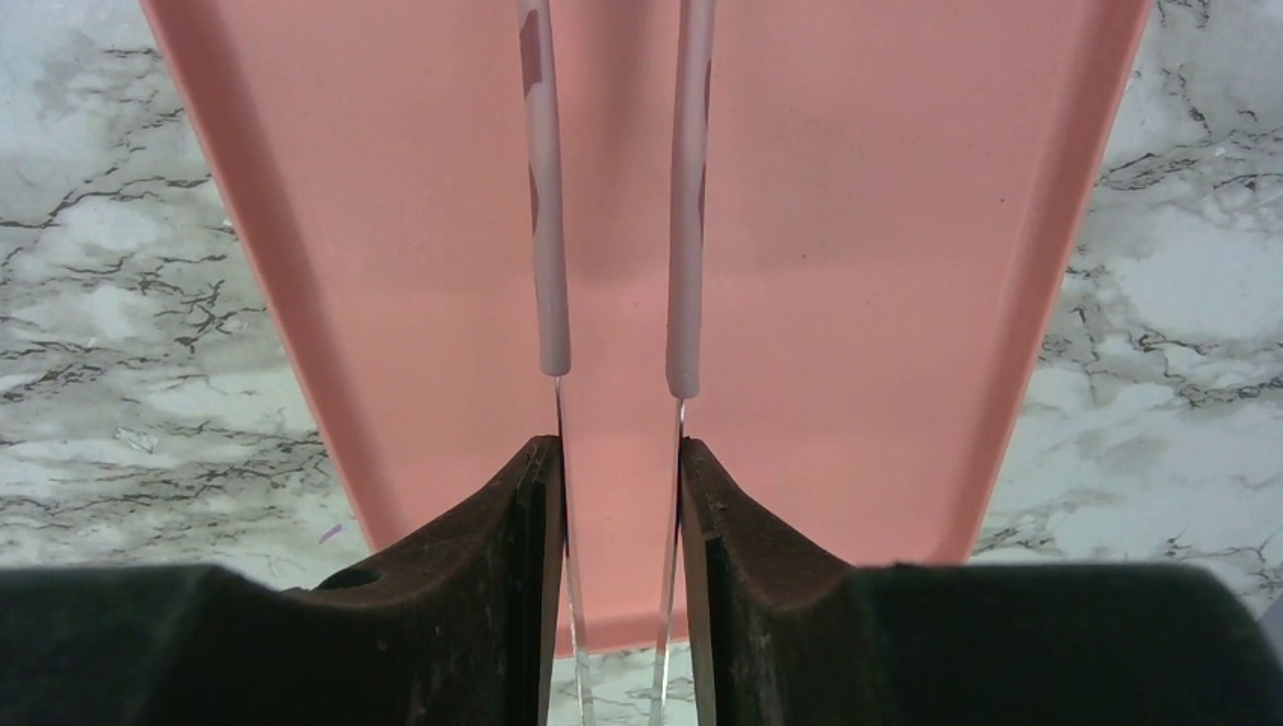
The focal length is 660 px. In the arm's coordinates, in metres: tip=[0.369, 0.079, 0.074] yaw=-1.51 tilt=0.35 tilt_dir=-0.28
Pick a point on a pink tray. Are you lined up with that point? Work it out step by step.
Pink tray: pixel (916, 114)
Where the gripper would land: (605, 335)
Error right in the image: about 0.084 m
Error up in the image: about 0.061 m
Image right, in the arm's axes = (cos(yaw), sin(yaw)) = (cos(-1.51), sin(-1.51)) = (0.061, -0.998)
Image up, in the arm's axes = (-sin(yaw), cos(yaw)) = (0.998, 0.061)
Move = error right * image right + error up * image up = 0.084 * (0.061, -0.998) + 0.061 * (0.998, 0.061) = (0.066, -0.080) m
New position = tip + move = (0.369, 0.079) + (0.066, -0.080) = (0.435, -0.001) m
Distance to move = sqrt(0.066^2 + (-0.080)^2) = 0.104 m
Lined up (within 0.02 m)? 0.104 >= 0.02, so no
